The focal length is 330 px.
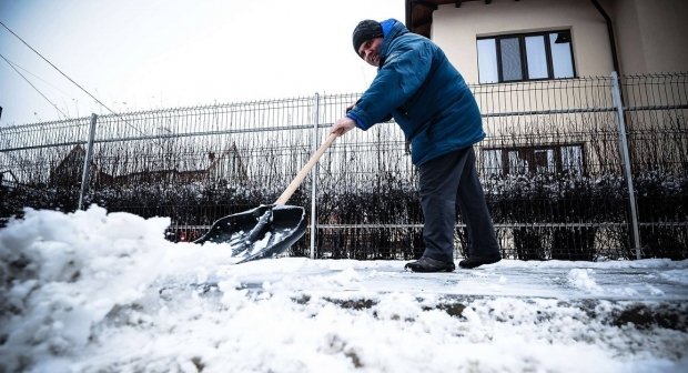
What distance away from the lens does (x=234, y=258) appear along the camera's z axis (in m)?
1.88

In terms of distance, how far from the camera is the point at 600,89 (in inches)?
283

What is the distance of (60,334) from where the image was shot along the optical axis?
0.79 metres

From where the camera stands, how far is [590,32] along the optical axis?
836 cm

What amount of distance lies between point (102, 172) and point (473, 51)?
28.7 feet

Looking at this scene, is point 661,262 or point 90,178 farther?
point 90,178

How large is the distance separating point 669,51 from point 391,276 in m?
9.17

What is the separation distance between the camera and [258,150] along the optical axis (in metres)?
5.45

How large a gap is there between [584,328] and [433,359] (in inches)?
18.6

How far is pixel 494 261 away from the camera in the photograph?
2.47m

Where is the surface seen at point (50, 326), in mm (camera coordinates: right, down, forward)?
(-690, 330, 785)

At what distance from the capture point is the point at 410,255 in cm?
468

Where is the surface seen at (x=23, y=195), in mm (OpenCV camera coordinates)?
(-6164, 182, 6422)

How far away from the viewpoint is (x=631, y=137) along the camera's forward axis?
4.77 meters

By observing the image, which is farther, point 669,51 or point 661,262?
point 669,51

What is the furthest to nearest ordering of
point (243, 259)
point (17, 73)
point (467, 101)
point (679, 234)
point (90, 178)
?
point (17, 73)
point (90, 178)
point (679, 234)
point (467, 101)
point (243, 259)

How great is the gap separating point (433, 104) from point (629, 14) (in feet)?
28.7

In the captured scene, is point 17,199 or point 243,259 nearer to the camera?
point 243,259

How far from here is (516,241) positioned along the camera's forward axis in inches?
185

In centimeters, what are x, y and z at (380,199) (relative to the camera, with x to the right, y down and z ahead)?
(52, 19, 484)

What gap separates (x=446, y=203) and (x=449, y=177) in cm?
18

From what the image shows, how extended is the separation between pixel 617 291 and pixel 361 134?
14.0 ft

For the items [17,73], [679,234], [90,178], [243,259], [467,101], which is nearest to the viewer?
[243,259]
